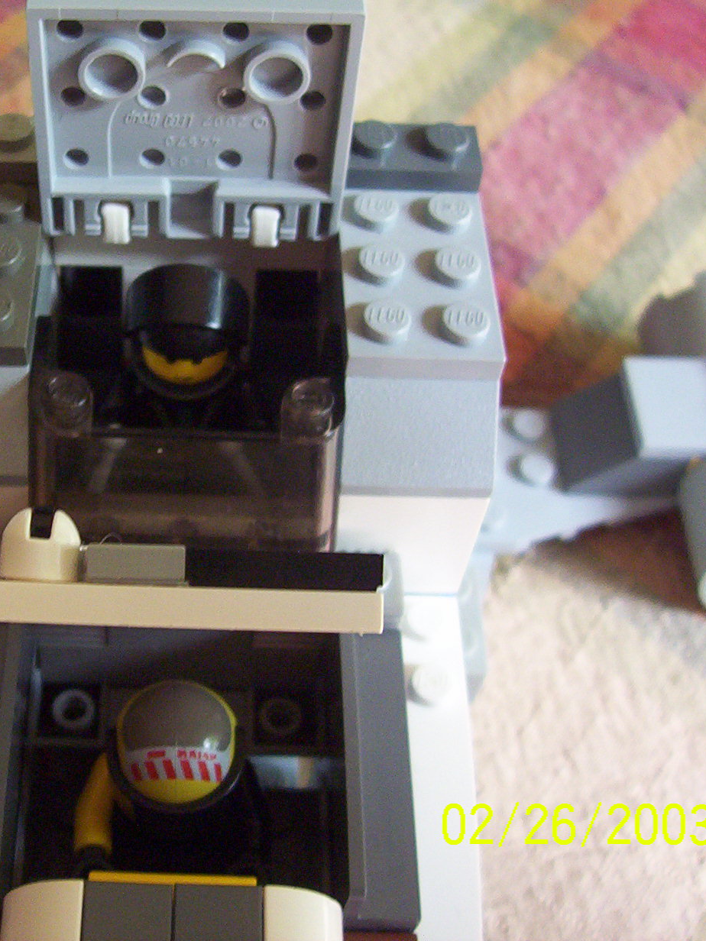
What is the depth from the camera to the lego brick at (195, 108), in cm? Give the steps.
Edges: (34, 123), (352, 123)
True size across the view ≈ 3.2 cm
Size in pixels = 352 − 34 = 318 px
Focal length ≈ 1550 px
Distance from the camera = focal length × true size ÷ size in pixels = 1550 × 3.2 ÷ 318 = 15.6 cm
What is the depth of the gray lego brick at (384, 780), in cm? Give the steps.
Edges: (376, 634), (382, 929)
True size across the view ≈ 3.1 cm
Size in pixels = √((382 − 376)² + (929 − 634)²) = 295 px
Distance from the camera = focal length × true size ÷ size in pixels = 1550 × 3.1 ÷ 295 = 16.3 cm
